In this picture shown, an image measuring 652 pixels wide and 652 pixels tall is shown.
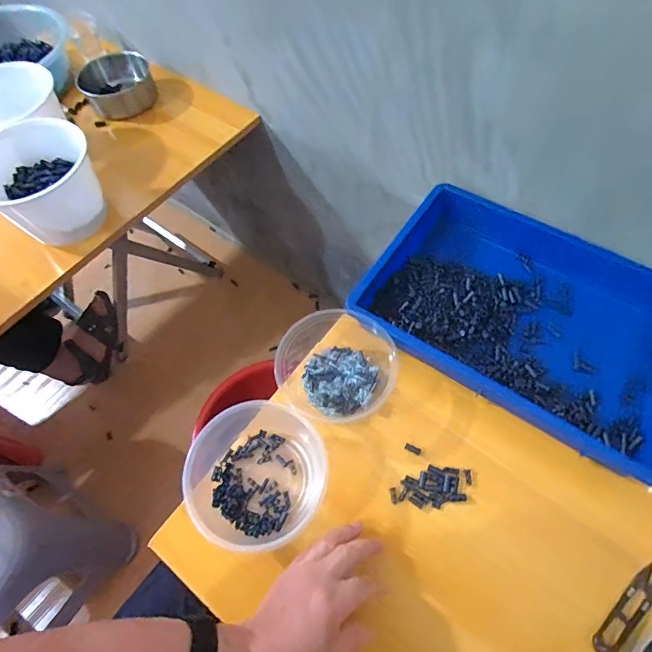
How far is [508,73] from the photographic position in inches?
18.47

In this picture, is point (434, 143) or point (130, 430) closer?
point (434, 143)

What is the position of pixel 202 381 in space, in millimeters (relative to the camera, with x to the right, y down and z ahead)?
(-322, 146, 1126)

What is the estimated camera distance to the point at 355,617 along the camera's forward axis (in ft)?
1.264

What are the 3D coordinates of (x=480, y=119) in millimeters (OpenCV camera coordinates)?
(187, -250, 522)

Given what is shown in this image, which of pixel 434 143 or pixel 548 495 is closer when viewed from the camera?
pixel 548 495

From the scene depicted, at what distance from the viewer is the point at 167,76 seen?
33.40 inches

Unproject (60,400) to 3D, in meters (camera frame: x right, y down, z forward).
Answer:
(-0.730, 0.205, 1.188)

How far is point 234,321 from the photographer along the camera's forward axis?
3.952ft

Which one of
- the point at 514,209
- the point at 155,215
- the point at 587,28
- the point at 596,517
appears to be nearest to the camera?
the point at 587,28

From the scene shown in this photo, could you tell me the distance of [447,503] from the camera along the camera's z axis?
1.516 ft

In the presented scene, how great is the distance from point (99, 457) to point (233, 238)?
0.746 meters

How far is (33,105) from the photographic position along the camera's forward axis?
0.714 meters

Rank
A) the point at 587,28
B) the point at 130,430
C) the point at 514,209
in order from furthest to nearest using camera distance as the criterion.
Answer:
the point at 130,430
the point at 514,209
the point at 587,28

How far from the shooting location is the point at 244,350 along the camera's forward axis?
3.870ft

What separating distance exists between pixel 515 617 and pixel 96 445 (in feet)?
3.190

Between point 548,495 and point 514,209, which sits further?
point 514,209

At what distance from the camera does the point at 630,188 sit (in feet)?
1.636

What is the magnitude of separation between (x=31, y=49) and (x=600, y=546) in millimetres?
1375

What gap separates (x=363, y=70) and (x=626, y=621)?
2.290ft

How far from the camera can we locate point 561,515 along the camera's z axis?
468 mm

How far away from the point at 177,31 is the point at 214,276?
609mm

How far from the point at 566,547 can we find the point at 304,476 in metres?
0.288
